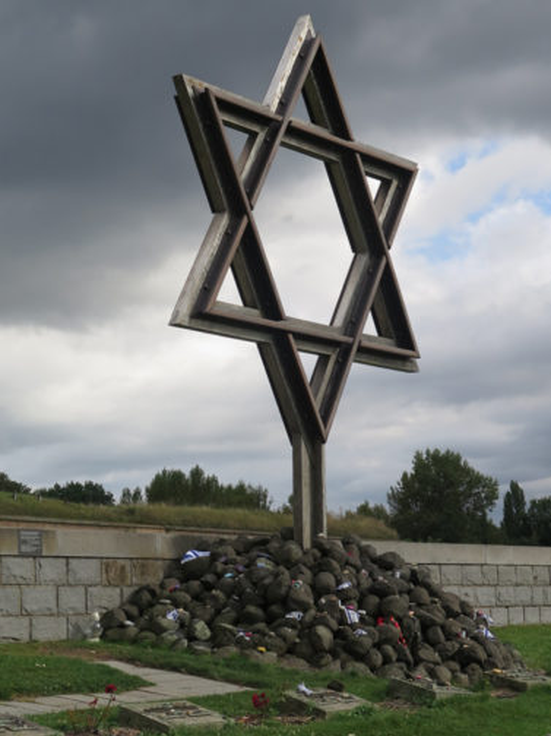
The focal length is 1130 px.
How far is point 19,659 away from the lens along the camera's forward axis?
9.62m

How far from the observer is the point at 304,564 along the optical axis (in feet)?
40.4

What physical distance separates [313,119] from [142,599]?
20.1 feet

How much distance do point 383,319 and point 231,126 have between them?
3.49 metres

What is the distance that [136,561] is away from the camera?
481 inches

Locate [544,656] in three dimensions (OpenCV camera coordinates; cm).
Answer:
(315, 338, 1335)

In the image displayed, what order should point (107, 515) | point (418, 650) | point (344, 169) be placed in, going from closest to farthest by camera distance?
point (418, 650) < point (344, 169) < point (107, 515)

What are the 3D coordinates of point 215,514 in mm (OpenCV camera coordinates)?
(-1496, 3638, 28060)

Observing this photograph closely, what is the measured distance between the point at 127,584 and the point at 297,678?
109 inches

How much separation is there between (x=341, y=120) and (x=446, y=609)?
5974 mm

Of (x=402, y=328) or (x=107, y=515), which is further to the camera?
(x=107, y=515)

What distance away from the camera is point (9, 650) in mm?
10359

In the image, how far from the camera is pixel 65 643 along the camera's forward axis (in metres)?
11.1

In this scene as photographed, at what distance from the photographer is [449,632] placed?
12.0 meters

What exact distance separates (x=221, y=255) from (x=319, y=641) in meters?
4.20

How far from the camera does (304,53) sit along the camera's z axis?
44.7ft

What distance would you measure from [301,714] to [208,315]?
15.6ft

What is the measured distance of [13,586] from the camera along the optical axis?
11.1m

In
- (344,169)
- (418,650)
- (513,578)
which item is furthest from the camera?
(513,578)

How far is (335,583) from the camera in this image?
11979 mm

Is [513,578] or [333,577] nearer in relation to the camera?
[333,577]

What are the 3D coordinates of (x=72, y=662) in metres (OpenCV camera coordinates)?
(-1.76, 2.54, 9.72)

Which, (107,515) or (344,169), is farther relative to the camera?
(107,515)
